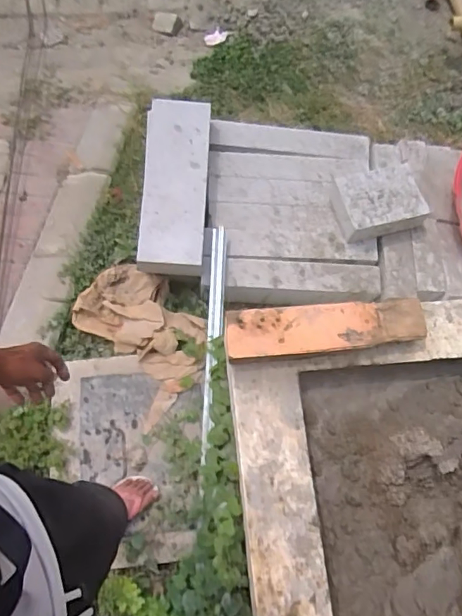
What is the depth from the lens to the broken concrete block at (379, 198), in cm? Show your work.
Edges: (333, 212), (419, 190)
Real size across the view ≈ 29.4 cm
Size in pixels = √((419 - 333)² + (212 - 190)²) = 89 px
Focal length ≈ 480 px
Depth = focal length × real size / size in pixels = 480 × 29.4 / 89 = 158.6 cm
